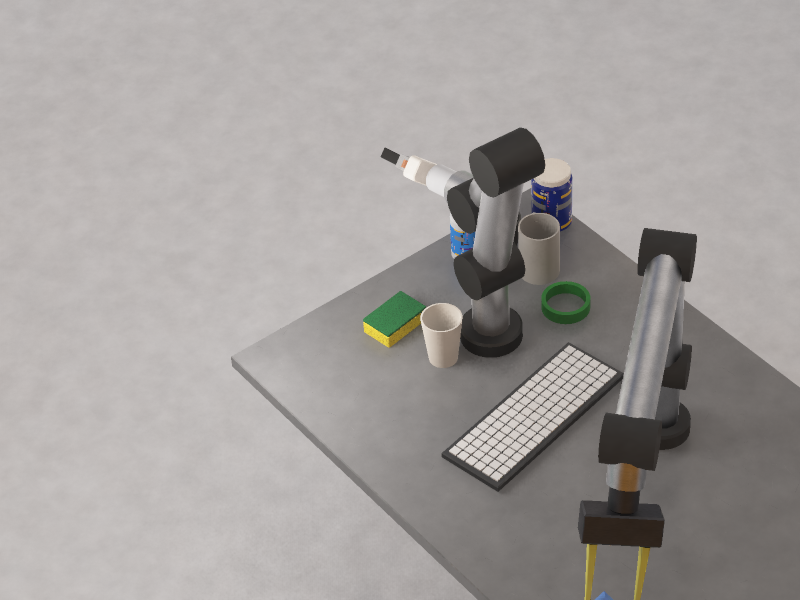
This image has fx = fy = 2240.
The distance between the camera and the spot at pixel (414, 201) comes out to 5.58 meters.
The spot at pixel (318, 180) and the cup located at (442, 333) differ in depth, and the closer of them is the cup located at (442, 333).
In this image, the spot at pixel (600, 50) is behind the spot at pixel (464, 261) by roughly 1.96 meters.
